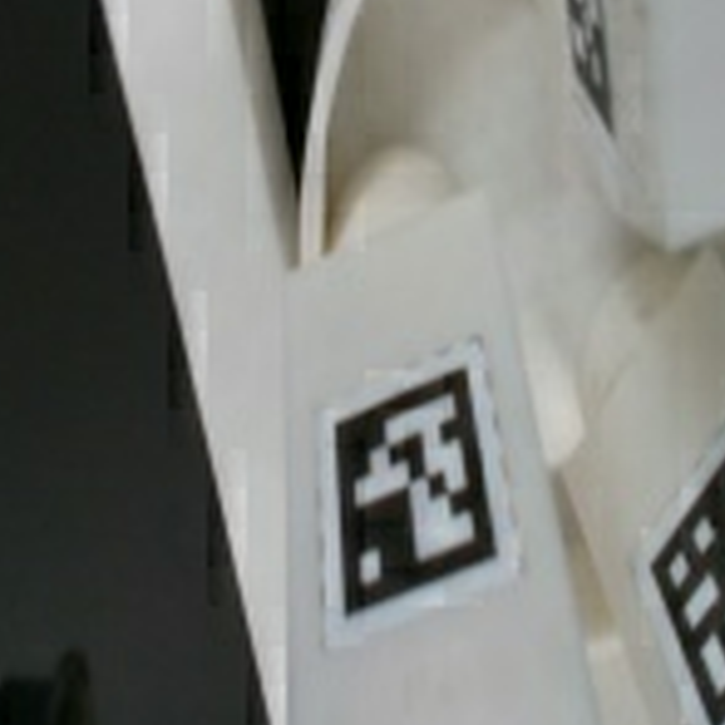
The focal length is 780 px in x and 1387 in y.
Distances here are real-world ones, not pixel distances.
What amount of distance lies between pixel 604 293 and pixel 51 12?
0.391 feet

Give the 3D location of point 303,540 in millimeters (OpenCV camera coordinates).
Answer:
(-8, 14, 107)

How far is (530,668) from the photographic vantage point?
90 mm

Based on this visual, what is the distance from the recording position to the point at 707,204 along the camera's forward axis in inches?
2.91

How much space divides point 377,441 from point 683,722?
0.173 ft

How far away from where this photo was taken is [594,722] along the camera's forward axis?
85 mm

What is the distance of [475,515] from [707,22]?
46 millimetres

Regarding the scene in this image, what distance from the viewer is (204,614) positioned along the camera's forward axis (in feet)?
0.632

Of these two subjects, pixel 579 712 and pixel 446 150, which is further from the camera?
pixel 446 150

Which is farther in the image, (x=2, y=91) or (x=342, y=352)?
(x=2, y=91)

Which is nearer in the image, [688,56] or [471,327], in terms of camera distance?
[688,56]

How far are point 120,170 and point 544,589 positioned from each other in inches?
4.31

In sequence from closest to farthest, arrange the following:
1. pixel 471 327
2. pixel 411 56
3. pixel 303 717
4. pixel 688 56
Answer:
pixel 688 56, pixel 303 717, pixel 471 327, pixel 411 56

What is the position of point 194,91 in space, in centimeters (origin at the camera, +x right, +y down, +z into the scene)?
(-2.8, -2.6, 13.2)

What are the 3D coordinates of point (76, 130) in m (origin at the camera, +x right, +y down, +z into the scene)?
(-0.060, -0.027, 0.164)

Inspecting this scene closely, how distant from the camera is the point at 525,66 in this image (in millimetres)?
155

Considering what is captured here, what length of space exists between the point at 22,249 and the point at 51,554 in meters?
0.044

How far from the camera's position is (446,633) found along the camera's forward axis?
95mm

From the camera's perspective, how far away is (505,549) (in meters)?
0.098

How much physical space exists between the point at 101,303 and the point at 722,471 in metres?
0.126

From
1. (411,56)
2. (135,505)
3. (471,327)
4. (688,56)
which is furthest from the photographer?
(135,505)

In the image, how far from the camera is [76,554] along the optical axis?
0.188 metres

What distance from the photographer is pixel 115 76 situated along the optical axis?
0.527 feet
